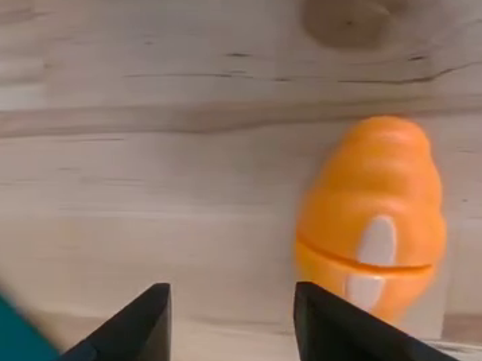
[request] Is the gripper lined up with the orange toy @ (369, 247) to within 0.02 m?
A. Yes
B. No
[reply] B
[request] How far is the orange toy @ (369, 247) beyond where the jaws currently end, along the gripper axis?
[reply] 1.4 cm
